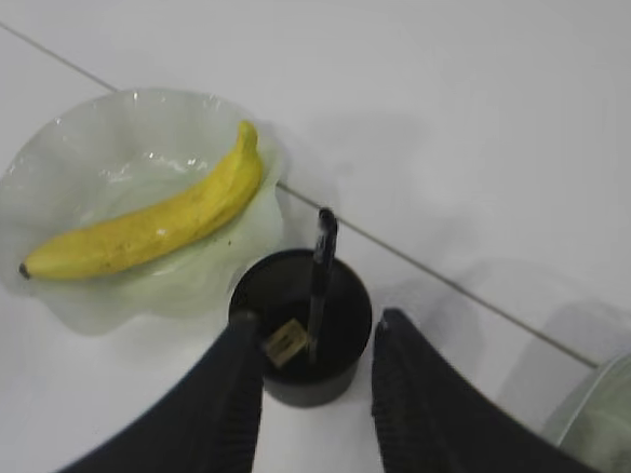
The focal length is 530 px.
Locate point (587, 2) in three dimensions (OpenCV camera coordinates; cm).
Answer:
(29.5, -25.4, 56.9)

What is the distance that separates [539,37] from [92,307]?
19.55 inches

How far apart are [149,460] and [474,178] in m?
0.441

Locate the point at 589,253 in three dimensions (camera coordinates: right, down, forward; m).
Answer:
(0.222, 0.013, 0.433)

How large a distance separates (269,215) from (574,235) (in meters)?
0.252

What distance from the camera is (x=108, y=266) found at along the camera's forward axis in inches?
15.83

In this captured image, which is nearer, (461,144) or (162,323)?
(162,323)

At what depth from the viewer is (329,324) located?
1.327 feet

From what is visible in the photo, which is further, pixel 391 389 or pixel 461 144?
pixel 461 144

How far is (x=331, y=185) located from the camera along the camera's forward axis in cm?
47.0

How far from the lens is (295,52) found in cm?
54.5

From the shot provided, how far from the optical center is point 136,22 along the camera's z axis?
0.571 metres

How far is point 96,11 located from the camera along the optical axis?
0.580 m

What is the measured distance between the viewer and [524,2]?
22.47 inches

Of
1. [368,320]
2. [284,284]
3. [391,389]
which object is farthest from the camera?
[284,284]

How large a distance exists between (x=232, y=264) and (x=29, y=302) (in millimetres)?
163

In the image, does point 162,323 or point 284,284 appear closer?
point 284,284

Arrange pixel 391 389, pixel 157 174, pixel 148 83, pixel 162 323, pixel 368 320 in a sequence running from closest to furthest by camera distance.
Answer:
pixel 391 389, pixel 368 320, pixel 162 323, pixel 157 174, pixel 148 83

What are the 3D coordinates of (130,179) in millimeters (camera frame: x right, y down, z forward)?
(-164, -50, 470)

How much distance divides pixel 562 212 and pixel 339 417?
0.253 meters

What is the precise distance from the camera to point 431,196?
0.462m

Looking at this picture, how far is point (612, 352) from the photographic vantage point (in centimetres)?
39.7

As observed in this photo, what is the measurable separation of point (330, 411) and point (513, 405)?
13.1 cm
